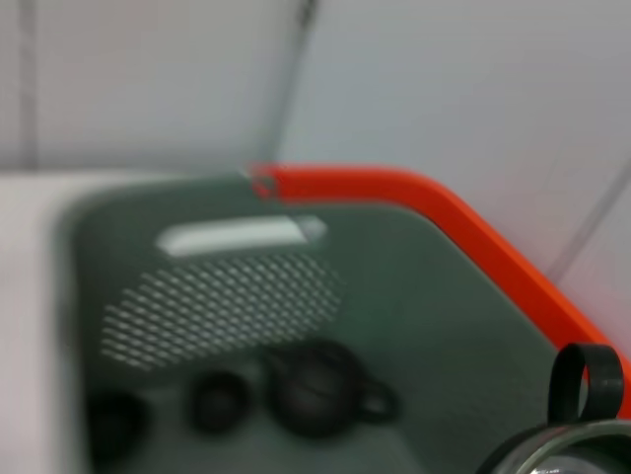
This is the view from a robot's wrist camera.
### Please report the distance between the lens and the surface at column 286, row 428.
approximately 42.6 centimeters

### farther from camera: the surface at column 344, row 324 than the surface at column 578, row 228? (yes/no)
yes

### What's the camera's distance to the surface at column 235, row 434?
approximately 43.0 centimeters

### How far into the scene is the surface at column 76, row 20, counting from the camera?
approximately 55.0 centimeters

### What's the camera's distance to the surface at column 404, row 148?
approximately 49.9 centimeters

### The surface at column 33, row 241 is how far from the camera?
approximately 52.2 centimeters

